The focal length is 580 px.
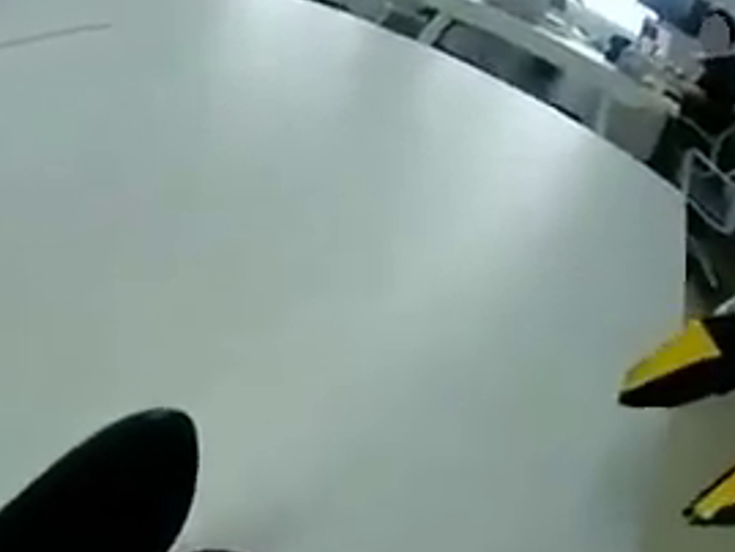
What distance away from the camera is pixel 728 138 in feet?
8.54

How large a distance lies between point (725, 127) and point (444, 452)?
3269mm

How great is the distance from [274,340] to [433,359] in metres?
0.07

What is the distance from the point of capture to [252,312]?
0.753 feet

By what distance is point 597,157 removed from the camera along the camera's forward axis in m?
0.62

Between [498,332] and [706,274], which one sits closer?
[498,332]

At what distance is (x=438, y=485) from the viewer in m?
0.19

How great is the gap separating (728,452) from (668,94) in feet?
4.64

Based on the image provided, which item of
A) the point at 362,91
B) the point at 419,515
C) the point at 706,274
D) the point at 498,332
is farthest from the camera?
the point at 706,274

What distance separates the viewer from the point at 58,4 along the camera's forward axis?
54.9 centimetres

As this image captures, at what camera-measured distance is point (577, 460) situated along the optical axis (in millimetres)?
224

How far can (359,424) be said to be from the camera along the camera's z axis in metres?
0.20

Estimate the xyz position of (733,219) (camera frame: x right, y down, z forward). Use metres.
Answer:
(1.744, -0.324, 2.327)

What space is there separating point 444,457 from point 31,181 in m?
0.24

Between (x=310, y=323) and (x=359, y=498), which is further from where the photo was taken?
(x=310, y=323)

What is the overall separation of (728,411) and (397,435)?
2.20 meters

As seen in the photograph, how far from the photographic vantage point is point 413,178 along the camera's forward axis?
385 millimetres

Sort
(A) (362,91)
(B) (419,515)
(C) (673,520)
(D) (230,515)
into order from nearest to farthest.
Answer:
(D) (230,515), (B) (419,515), (A) (362,91), (C) (673,520)

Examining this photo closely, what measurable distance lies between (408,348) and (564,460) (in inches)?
3.22

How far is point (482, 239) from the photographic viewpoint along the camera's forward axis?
34.7cm

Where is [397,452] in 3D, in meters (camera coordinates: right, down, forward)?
(0.012, 0.061, 0.197)

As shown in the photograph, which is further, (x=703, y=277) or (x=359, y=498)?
(x=703, y=277)

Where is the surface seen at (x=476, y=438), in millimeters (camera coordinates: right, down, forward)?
(44, 61, 215)
